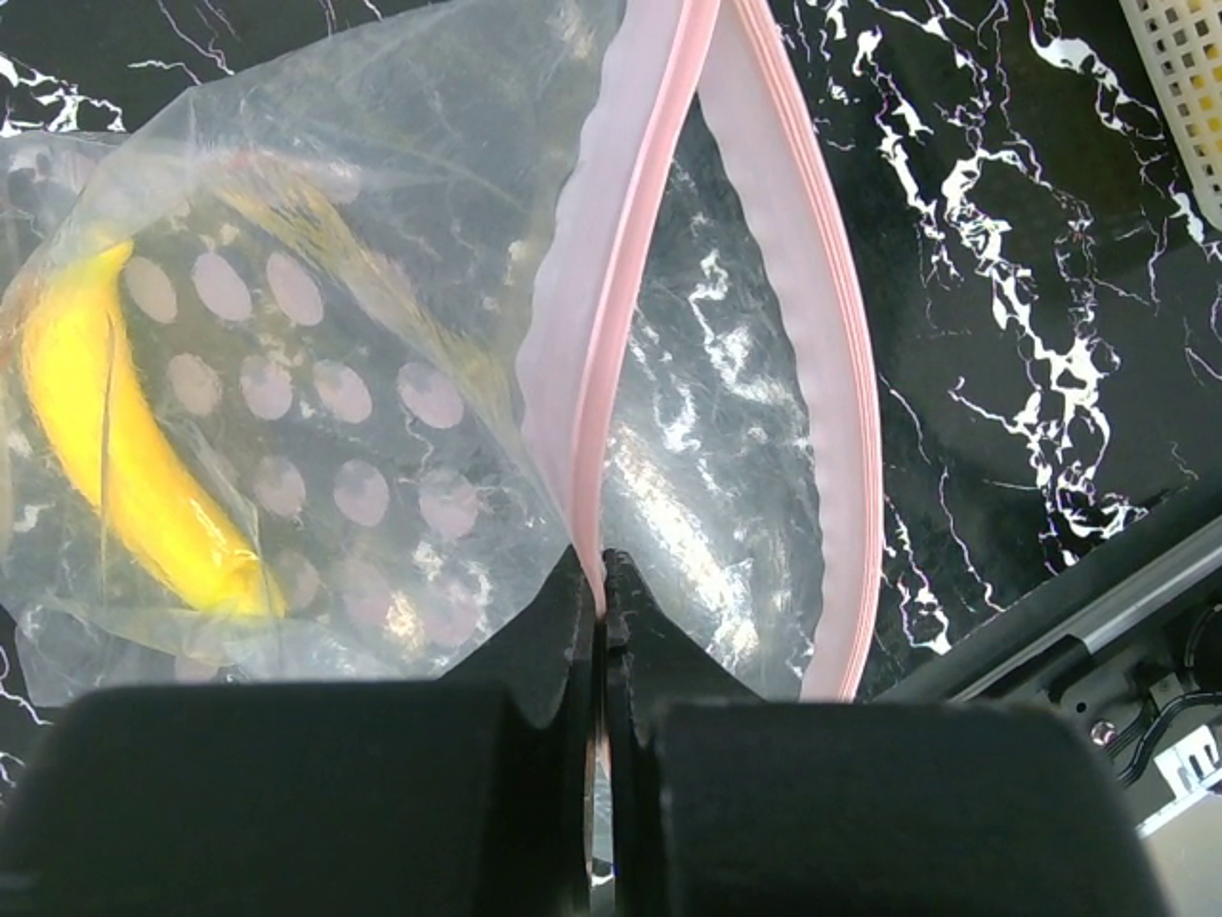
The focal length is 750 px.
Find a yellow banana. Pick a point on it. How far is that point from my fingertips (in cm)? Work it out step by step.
Where the fingertips would meet: at (604, 562), depth ≈ 14.9 cm
Yellow banana: at (79, 371), depth ≈ 31.1 cm
Ahead = object depth − fingertip depth = 31.1 − 14.9 = 16.2 cm
Right of the fingertips ≈ -22.4 cm
Down from the fingertips ≈ -5.9 cm
Total distance = √(ahead² + right² + down²) = √(16.2² + (-22.4)² + (-5.9)²) = 28.3 cm
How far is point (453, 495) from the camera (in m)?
0.342
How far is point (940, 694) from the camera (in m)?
0.400
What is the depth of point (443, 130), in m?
0.326
